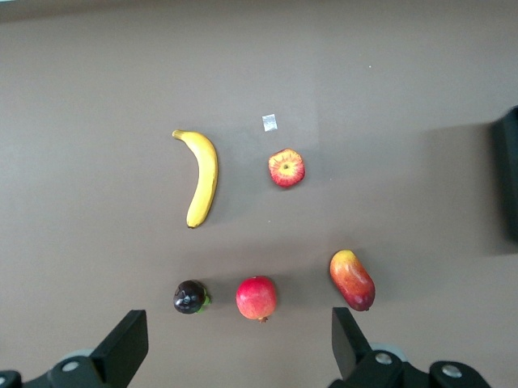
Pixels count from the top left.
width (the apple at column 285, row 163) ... 6.1 cm.
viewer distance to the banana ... 58.7 cm.
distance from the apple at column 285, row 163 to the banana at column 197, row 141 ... 17.2 cm.
